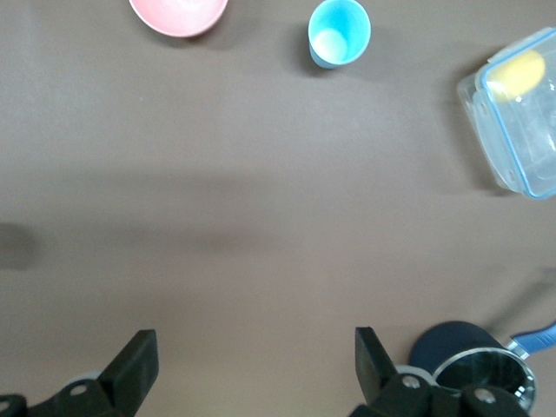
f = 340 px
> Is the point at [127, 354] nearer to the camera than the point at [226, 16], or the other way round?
point at [127, 354]
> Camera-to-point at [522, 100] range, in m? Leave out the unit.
0.450
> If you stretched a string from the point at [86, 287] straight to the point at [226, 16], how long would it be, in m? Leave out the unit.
0.484
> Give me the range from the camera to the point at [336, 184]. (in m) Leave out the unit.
0.530
